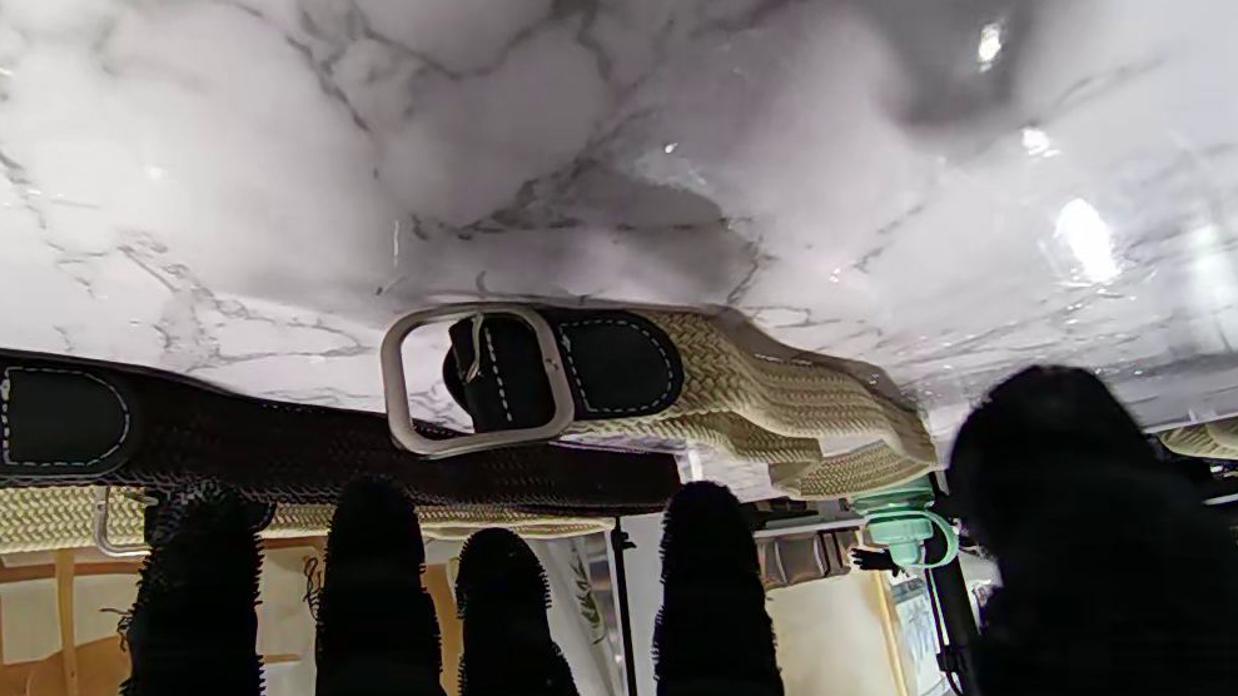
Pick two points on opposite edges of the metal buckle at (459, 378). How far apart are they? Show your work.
Actual size ≈ 4.4 cm
Opposite edges: (384, 391), (561, 362)
Size in the image = √((561 - 384)² + (391 - 362)²) = 179 px
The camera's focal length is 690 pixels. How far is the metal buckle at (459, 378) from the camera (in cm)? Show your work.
Distance from the camera = focal length × actual size / size in the image = 690 × 4.4 / 179 = 17.0 cm
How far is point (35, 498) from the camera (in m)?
0.308
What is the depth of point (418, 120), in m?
0.108
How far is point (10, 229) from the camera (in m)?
0.124
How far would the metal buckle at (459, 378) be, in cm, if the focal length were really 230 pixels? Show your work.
Distance from the camera = focal length × actual size / size in the image = 230 × 4.4 / 179 = 5.7 cm
